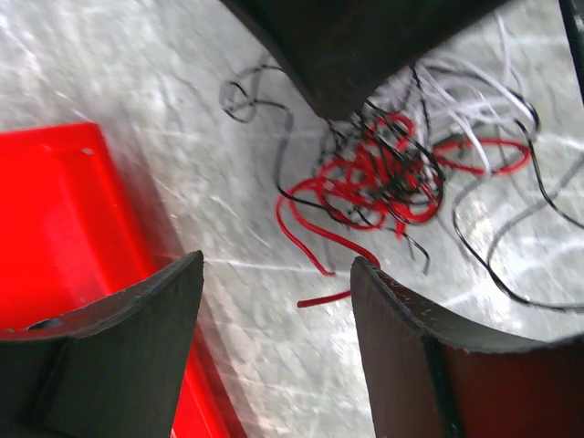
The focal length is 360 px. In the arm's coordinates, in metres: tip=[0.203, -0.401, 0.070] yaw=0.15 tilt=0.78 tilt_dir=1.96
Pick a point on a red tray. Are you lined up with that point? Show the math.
Red tray: pixel (46, 177)
Going straight down, the gripper lands at: (303, 240)
Offset right in the image ≈ -0.157 m
Offset up in the image ≈ 0.035 m
Image right, in the arm's axes = (cos(yaw), sin(yaw)) = (cos(0.15), sin(0.15)) = (0.989, 0.149)
Image up, in the arm's axes = (-sin(yaw), cos(yaw)) = (-0.149, 0.989)
Move = offset right * image right + offset up * image up = -0.157 * (0.989, 0.149) + 0.035 * (-0.149, 0.989) = (-0.160, 0.011) m
Goal = tip + move = (0.203, -0.401) + (-0.160, 0.011) = (0.043, -0.390) m
Length of the move = sqrt((-0.160)^2 + 0.011^2) = 0.160 m
Lined up (within 0.02 m)? 0.160 >= 0.02, so no
